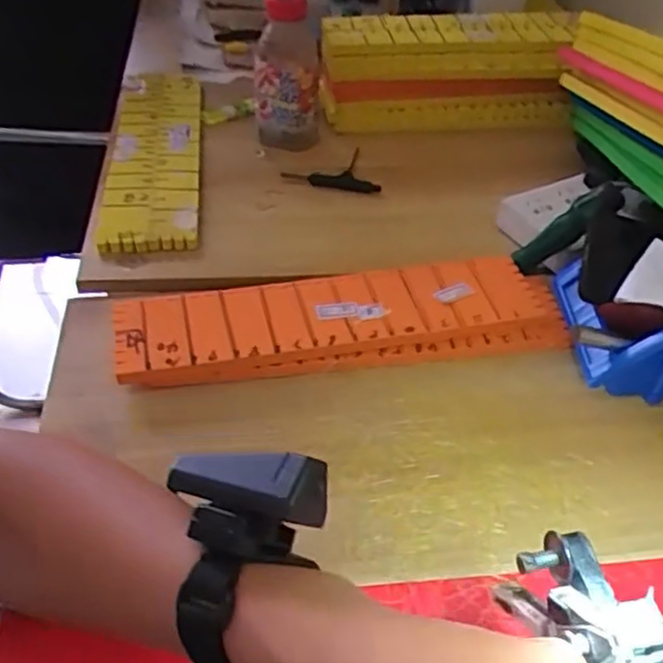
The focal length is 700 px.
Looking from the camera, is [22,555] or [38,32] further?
[38,32]

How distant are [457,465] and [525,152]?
477mm

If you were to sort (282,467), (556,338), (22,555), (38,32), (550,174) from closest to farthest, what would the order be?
(282,467) → (22,555) → (556,338) → (550,174) → (38,32)

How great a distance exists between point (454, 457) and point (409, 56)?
0.526m

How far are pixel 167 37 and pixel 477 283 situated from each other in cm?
73.3

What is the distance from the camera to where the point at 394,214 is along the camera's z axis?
72.1 cm

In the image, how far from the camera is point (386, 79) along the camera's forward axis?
84.3 centimetres

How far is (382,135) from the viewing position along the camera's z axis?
2.811 feet

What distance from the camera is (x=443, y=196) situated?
2.499 ft

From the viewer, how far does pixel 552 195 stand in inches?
28.84

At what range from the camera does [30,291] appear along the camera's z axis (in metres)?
1.841

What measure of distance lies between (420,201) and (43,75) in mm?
698

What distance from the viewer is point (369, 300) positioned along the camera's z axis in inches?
23.28

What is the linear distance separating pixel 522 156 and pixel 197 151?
15.04 inches

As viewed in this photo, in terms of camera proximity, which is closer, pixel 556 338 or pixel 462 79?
pixel 556 338

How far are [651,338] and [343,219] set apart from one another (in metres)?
0.333

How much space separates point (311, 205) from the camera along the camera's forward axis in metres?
0.744

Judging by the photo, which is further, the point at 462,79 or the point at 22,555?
the point at 462,79

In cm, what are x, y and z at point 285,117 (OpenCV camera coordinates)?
(-5.3, -24.7, 81.2)

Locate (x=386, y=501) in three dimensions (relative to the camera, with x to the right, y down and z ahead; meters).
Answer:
(0.038, 0.118, 0.486)

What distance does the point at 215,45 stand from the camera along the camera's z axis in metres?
1.071

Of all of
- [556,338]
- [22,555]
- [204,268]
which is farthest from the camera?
[204,268]

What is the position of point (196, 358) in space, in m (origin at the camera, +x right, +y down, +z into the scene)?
(-0.104, 0.021, 0.543)
